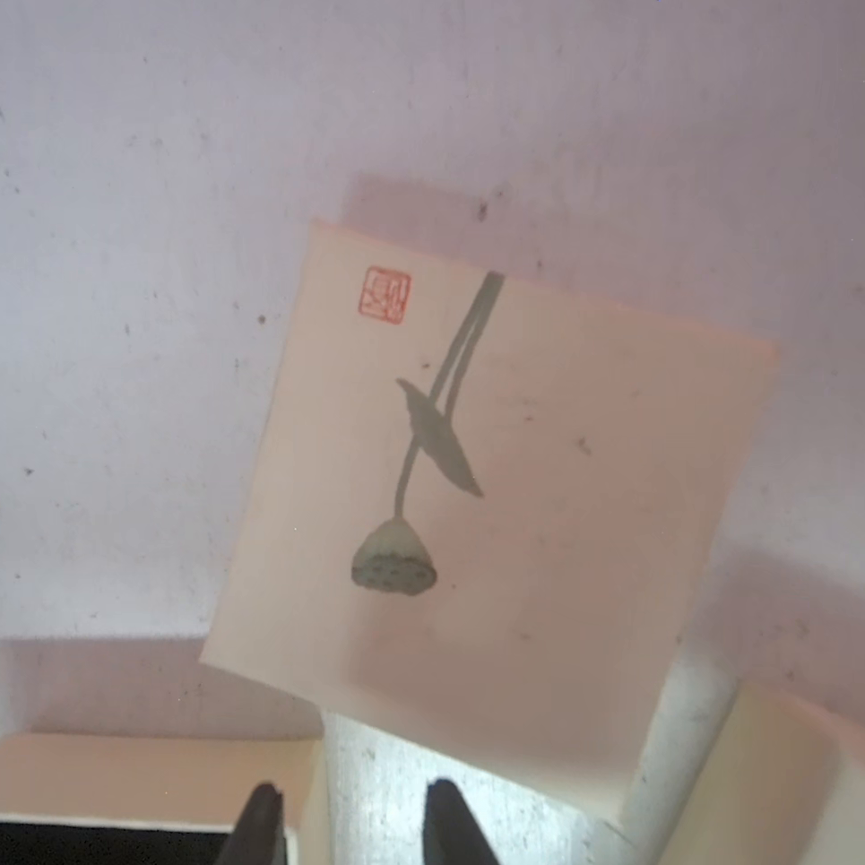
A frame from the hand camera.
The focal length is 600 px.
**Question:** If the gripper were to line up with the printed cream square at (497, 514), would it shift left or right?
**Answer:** right

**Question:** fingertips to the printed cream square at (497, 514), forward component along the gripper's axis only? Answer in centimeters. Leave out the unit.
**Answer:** 3.6

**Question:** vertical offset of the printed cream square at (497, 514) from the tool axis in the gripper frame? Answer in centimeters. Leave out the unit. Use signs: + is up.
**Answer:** 3.1

